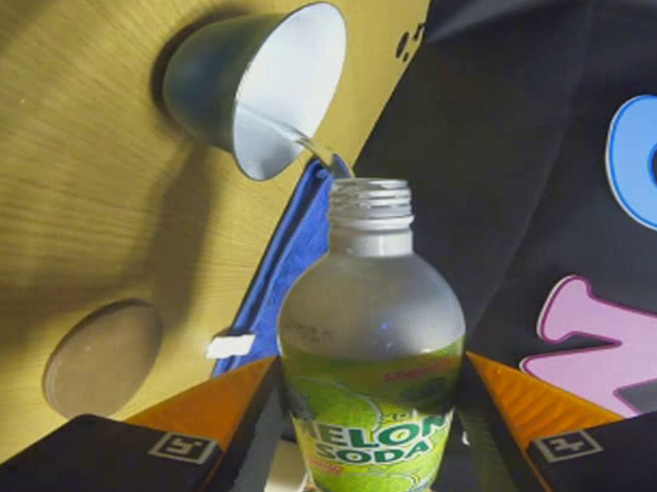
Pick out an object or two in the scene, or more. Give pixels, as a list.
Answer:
- water bottle (371, 341)

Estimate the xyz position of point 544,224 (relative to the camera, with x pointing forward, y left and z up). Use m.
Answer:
(0.438, -0.291, 0.033)

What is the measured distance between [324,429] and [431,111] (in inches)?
20.57

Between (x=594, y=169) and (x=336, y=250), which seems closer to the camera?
(x=336, y=250)

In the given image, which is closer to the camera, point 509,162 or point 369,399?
point 369,399

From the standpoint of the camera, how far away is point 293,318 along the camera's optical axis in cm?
11.4

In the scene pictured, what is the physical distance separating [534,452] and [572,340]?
0.445m

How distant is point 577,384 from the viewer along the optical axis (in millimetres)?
382

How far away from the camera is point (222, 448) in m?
0.077

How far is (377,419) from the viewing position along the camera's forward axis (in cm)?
10.6

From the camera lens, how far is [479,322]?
44.8 cm

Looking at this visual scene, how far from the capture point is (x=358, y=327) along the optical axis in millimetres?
104

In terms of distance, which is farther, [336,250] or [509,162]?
[509,162]

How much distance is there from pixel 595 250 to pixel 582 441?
0.463 meters

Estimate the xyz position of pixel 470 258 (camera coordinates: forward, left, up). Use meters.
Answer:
(0.467, -0.188, -0.019)

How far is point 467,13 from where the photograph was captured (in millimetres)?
455

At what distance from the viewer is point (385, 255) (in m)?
0.115

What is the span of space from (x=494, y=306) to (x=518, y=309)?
3.4 centimetres
